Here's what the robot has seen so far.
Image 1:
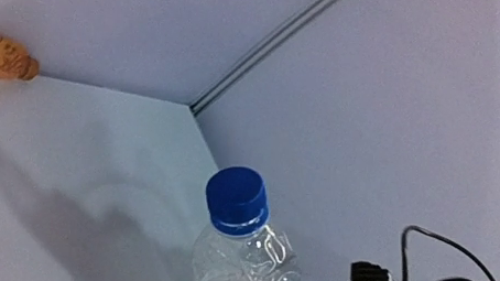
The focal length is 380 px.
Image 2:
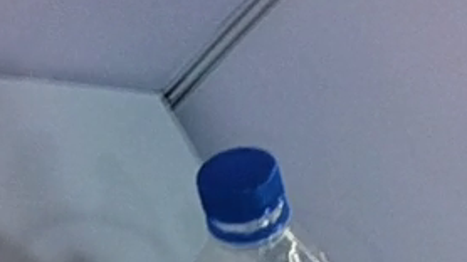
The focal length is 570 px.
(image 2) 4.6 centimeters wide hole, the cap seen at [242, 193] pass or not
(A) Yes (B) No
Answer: A
